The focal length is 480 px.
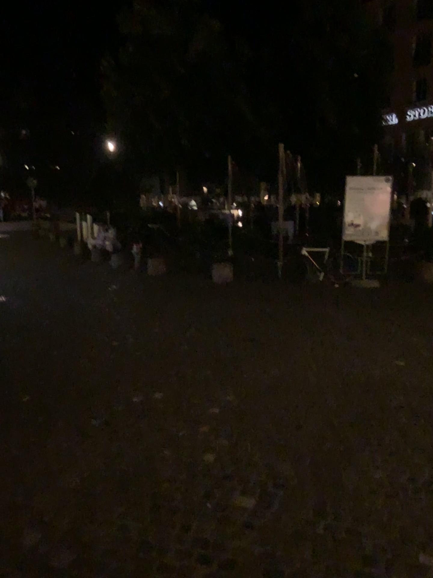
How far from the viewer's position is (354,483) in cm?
292

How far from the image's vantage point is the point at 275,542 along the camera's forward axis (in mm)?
2414

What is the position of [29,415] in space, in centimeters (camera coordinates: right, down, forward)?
(-157, 112, 407)

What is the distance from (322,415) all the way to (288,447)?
1.95 ft

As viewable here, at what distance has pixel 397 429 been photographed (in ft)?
11.8

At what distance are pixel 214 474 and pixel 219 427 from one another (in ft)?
2.26

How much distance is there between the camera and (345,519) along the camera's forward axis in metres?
2.58

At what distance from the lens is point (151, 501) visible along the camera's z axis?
2789mm

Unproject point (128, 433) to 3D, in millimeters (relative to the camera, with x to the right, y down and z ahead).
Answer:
(-663, 1149, 3684)

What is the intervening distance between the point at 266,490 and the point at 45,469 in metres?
1.46

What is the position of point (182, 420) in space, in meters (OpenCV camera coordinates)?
(-0.26, 1.10, 3.88)

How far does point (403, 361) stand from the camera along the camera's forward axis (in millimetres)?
4844

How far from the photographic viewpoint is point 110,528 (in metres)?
2.54

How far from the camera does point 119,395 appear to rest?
441cm

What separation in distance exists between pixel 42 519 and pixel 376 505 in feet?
6.06

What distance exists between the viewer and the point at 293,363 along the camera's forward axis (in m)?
4.97
